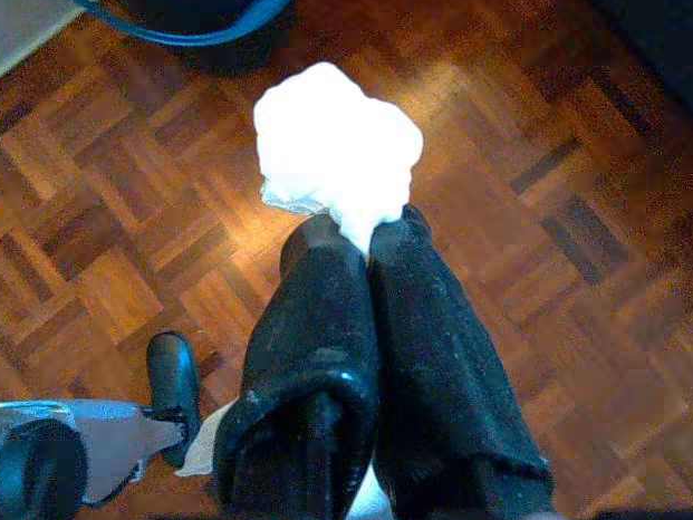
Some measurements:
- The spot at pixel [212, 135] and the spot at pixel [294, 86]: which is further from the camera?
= spot at pixel [212, 135]
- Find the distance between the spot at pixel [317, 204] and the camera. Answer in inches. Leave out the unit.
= 3.3
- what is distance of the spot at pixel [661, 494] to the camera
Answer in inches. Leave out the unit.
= 25.8
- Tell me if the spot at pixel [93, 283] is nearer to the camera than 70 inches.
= Yes.
